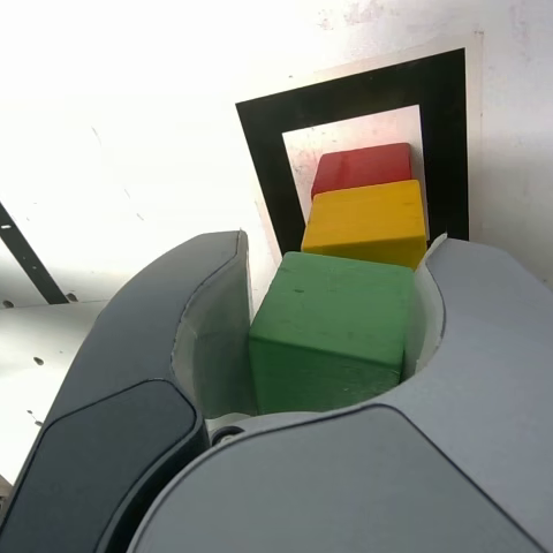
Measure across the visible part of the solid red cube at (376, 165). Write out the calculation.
True size ~ 3.9 cm
Edge pixels: (315, 176), (410, 159)
Size in the image = sqrt((410 - 315)**2 + (176 - 159)**2) = 97 px
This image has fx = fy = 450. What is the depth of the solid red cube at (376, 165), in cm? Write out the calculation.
Depth = focal length * true size / size in the image = 450 * 3.9 / 97 = 18.1 cm
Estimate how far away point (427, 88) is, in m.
0.186
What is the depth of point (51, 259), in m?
0.308
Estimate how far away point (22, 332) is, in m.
0.371
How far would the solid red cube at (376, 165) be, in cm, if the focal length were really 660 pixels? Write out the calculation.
Depth = focal length * true size / size in the image = 660 * 3.9 / 97 = 26.5 cm
